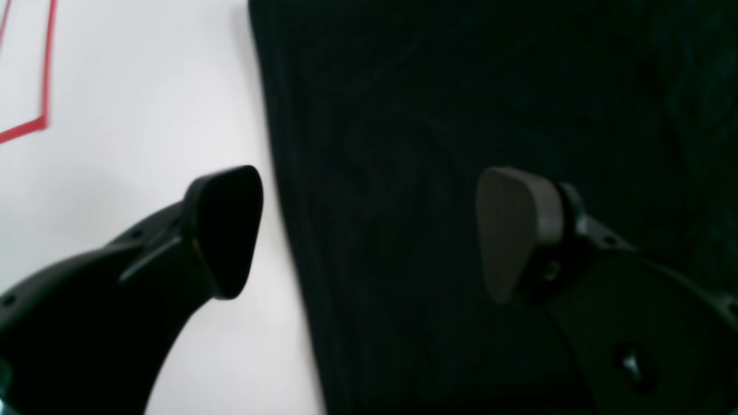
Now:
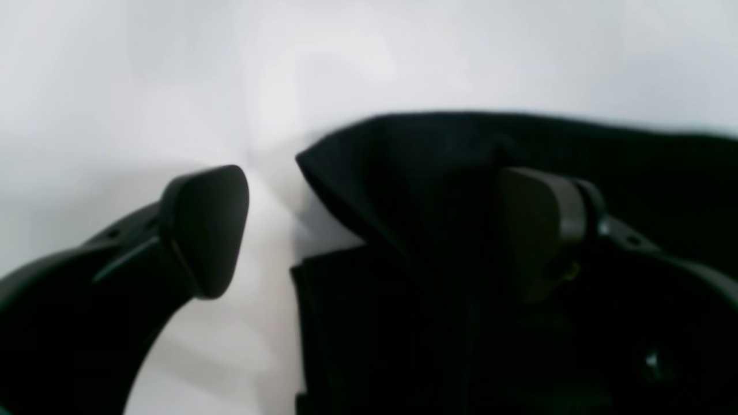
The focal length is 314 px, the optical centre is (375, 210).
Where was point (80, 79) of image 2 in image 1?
[161, 193]
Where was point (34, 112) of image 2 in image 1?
[128, 217]
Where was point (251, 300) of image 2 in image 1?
[289, 339]
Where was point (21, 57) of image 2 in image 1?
[115, 179]
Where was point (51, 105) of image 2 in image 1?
[140, 212]
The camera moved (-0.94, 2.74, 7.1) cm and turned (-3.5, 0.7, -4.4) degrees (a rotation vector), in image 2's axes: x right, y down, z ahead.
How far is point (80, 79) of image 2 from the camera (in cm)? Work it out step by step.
In image 1: (161, 193)
Lens distortion: small
Corrected for the turn = (161, 193) rotated by (3.5, -0.7, 4.4) degrees = (157, 157)
Parallax in y = 157 − 79 = 78 px
Pixels from centre = 157 − 210 = -53 px
Depth = (focal length × move down − pixels from centre × move ahead) ÷ parallax = (314 × 2.74 − (-53) × 7.1) ÷ 78 = (860.36 − (-376.3)) ÷ 78 = 1236.66 ÷ 78 = 15.9 cm
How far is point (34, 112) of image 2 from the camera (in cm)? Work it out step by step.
In image 1: (128, 217)
Lens distortion: too large to triangulate
Depth ≈ 16.0 cm
